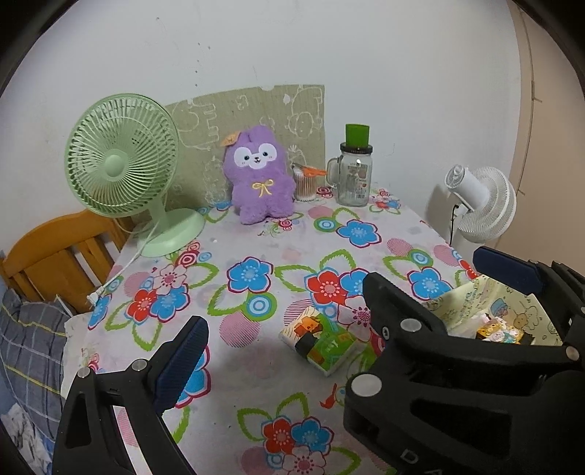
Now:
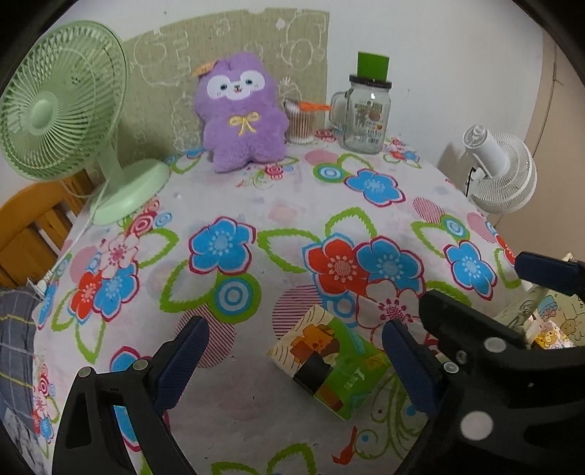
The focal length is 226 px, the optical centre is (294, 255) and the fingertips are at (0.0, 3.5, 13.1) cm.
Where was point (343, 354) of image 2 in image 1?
[325, 332]
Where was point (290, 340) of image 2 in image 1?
[294, 325]
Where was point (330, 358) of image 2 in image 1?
[317, 334]
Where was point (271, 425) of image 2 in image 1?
[280, 380]
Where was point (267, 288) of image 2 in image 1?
[281, 301]
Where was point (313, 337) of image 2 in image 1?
[307, 323]
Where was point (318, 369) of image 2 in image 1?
[309, 340]
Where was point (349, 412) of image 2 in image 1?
[328, 366]
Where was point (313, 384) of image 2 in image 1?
[306, 349]
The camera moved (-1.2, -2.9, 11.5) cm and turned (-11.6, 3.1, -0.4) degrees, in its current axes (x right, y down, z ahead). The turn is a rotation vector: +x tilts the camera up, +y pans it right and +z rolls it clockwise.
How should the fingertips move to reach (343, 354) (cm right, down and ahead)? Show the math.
In image 1: (325, 332)
Lens distortion: small
Corrected for the turn = (325, 332) rotated by (11.6, -3.1, 0.4) degrees = (311, 283)
Parallax in y = 283 - 354 = -71 px
Pixels from centre = 283 - 255 = 28 px
Depth = (focal length * move down - pixels from centre * move ahead) / parallax = (226 * (-2.9) - 28 * 11.5) / (-71) = (-655.4 - 322) / (-71) = -977.4 / (-71) = 13.8 cm
Right of the camera ≈ 3.3 cm
Down from the camera ≈ 6.7 cm
From the fingertips = (right, down, depth) - fingertips = (3.3, 6.7, 13.8) - (0.0, 3.5, 13.1) = (3.3, 3.2, 0.7) cm
Would closing now pinch that exact spot? no
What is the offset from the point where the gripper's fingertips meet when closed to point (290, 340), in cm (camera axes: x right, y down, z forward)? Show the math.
In image 1: (294, 325)
Lens distortion: small
Corrected for the turn = (294, 325) rotated by (11.6, -3.1, 0.4) degrees = (282, 277)
Parallax in y = 277 - 340 = -63 px
Pixels from centre = 277 - 255 = 22 px
Depth = (focal length * move down - pixels from centre * move ahead) / parallax = (226 * (-2.9) - 22 * 11.5) / (-63) = (-655.4 - 253) / (-63) = -908.4 / (-63) = 14.4 cm
Right of the camera ≈ -0.3 cm
Down from the camera ≈ 5.7 cm
From the fingertips = (right, down, depth) - fingertips = (-0.3, 5.7, 14.4) - (0.0, 3.5, 13.1) = (-0.3, 2.2, 1.3) cm
Would closing now pinch that exact spot? no
